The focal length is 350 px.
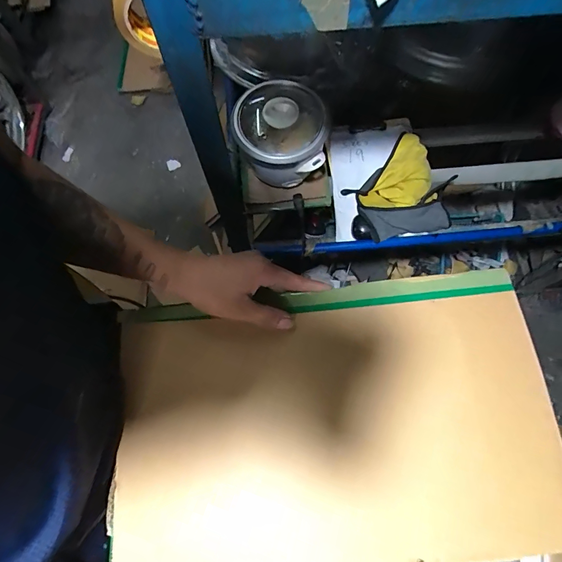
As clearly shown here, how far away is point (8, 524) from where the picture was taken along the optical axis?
0.254m

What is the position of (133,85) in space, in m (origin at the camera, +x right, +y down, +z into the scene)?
(-0.882, -1.167, 2.111)

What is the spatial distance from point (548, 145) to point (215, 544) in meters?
1.104

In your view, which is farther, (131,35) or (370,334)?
(131,35)

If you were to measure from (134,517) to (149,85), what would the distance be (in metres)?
2.286

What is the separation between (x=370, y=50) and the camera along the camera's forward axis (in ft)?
2.767

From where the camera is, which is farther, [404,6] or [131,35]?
[131,35]

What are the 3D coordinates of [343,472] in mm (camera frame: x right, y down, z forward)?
(59, 181, 334)

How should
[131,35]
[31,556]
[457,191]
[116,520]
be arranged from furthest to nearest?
[457,191], [131,35], [116,520], [31,556]

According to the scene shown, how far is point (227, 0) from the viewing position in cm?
33.7

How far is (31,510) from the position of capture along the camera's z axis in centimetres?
26.5

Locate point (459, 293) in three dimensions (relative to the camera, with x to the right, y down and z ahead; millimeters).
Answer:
(199, 14, 394)

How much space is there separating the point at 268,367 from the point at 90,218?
243 mm

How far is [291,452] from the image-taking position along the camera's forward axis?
1.131 feet

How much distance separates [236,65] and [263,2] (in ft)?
2.660

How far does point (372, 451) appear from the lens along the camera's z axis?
33.9 cm

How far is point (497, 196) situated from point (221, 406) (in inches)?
67.83

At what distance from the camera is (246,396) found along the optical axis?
1.196 feet

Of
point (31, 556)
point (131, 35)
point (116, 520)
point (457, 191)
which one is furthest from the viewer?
point (457, 191)

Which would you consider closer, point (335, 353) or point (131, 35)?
point (335, 353)

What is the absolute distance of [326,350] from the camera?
1.235ft

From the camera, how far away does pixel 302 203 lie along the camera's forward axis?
2.830 feet

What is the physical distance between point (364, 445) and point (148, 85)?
2316mm
